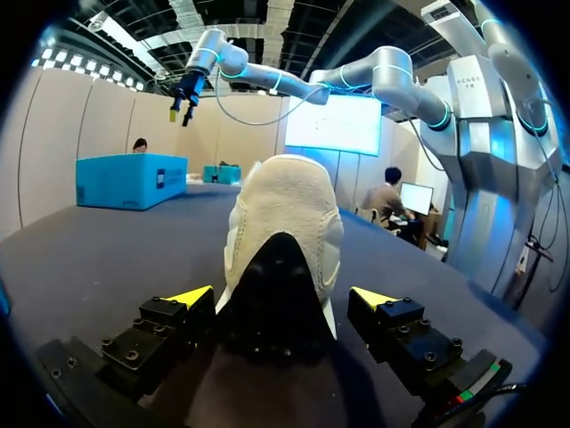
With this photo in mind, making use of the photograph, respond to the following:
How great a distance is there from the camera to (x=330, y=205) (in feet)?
0.314

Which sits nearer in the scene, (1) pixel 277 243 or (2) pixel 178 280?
(1) pixel 277 243

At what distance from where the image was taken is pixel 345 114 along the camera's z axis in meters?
1.701

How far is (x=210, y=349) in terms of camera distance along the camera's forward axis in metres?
0.097

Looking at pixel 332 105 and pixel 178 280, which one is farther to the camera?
pixel 332 105

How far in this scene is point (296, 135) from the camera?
79.15 inches

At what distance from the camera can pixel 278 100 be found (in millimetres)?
2157

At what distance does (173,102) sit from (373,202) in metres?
3.080

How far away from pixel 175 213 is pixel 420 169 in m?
3.263

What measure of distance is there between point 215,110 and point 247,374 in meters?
2.901

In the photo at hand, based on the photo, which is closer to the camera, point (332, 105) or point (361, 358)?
point (361, 358)

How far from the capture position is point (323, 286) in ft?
0.323

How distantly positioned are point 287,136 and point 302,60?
3.814 meters

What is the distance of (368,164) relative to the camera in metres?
2.155

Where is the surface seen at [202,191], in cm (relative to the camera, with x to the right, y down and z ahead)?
(-35.4, -11.7, 76.4)

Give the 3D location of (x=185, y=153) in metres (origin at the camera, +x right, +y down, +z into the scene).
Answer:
(-1.432, -0.940, 2.377)

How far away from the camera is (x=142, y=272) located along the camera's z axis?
0.517 ft

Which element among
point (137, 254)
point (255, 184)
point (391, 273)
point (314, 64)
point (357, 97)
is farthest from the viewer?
point (314, 64)

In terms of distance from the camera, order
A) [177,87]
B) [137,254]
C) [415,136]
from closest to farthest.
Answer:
[137,254], [177,87], [415,136]

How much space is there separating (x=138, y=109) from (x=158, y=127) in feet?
1.453

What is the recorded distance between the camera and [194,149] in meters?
2.366

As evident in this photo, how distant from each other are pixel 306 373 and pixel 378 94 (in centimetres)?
58.5

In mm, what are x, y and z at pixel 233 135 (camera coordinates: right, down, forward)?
(-677, -1114, 2326)
